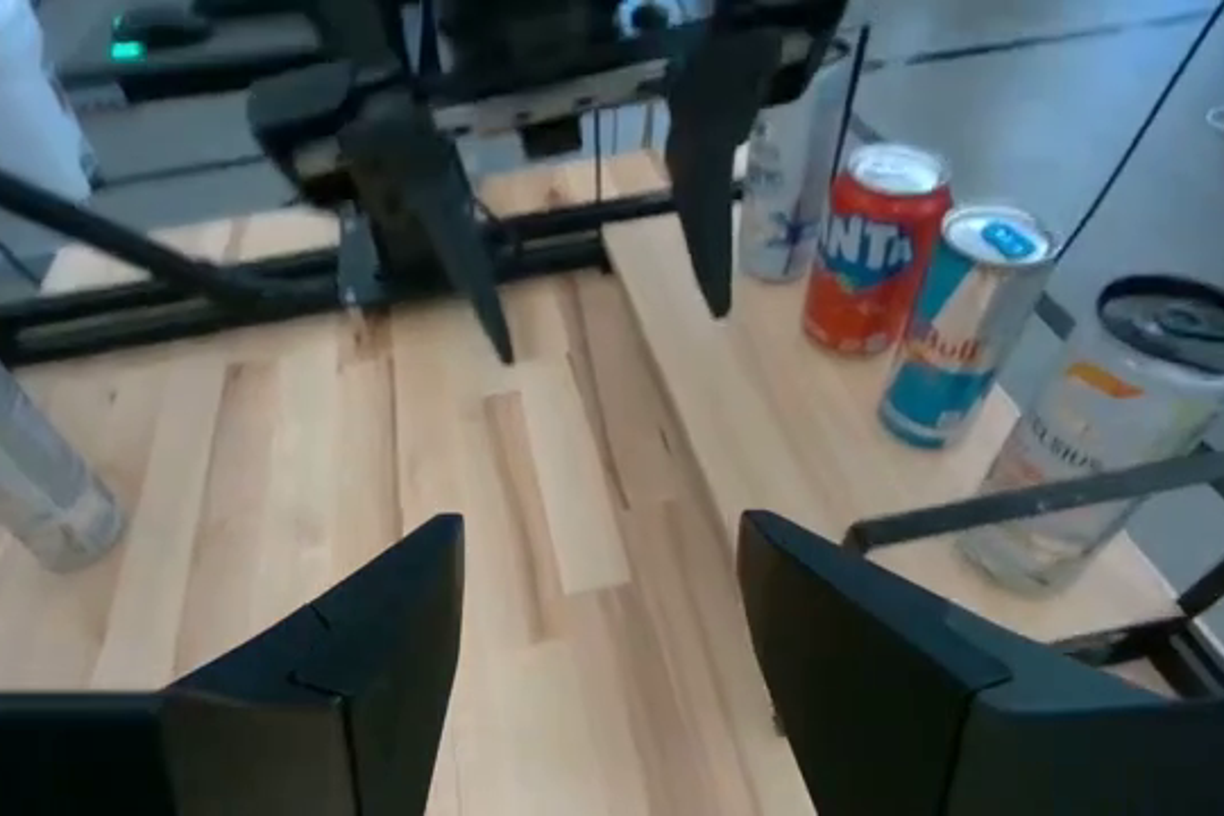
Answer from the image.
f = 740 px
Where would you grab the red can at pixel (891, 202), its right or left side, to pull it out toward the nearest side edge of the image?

Right

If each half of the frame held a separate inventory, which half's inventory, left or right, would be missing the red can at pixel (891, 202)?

Left

